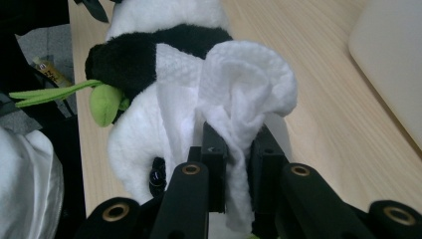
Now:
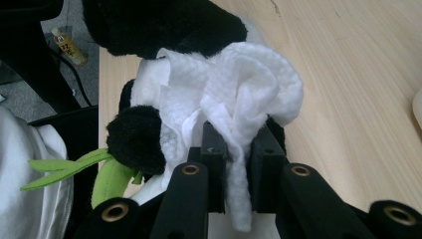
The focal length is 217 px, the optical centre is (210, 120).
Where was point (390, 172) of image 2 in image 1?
[337, 104]
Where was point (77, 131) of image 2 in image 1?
[62, 132]
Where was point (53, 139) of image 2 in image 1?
[39, 141]
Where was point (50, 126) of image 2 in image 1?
[36, 131]
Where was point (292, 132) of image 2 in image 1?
hidden
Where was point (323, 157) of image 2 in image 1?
hidden
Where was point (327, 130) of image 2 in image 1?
hidden
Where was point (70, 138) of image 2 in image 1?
[56, 139]
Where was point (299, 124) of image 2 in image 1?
hidden
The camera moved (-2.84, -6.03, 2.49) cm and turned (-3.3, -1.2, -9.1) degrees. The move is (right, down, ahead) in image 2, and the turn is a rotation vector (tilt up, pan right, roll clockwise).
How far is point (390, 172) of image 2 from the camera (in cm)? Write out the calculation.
Same point in image 1: (337, 104)
Lens distortion: small
Corrected for the turn = (337, 104) rotated by (3.3, 1.2, 9.1) degrees = (346, 112)
Parallax in y = 112 - 172 = -60 px
Pixels from centre = 112 - 120 = -8 px
Depth = (focal length * move down - pixels from centre * move ahead) / parallax = (217 * (-6.03) - (-8) * 2.49) / (-60) = (-1308.51 - (-19.92)) / (-60) = -1288.59 / (-60) = 21.5 cm
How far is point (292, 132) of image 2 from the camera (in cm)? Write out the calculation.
Same point in image 1: hidden, so can't triangulate
Depth ~ 23.5 cm
